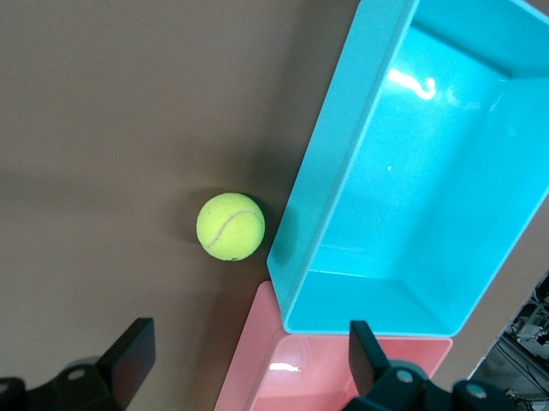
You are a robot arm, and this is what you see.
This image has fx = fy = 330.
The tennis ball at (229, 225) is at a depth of 299 mm.
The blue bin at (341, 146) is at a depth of 275 mm.
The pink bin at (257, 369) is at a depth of 352 mm.
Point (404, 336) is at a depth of 369 mm.
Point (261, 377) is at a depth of 337 mm.
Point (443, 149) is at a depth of 404 mm.
